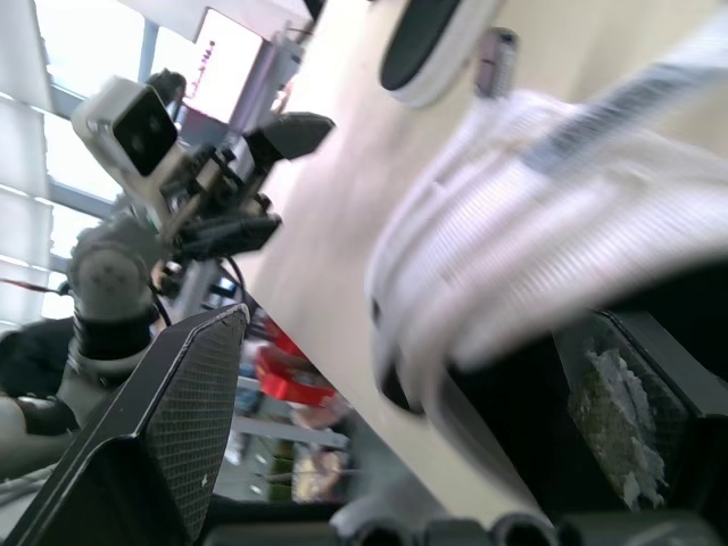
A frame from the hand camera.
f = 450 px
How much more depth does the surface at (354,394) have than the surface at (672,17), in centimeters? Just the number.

11.5

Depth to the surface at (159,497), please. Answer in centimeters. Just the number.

6.3

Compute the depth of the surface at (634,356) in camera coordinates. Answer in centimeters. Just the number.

7.1

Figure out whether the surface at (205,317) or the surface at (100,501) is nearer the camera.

surface at (100,501)

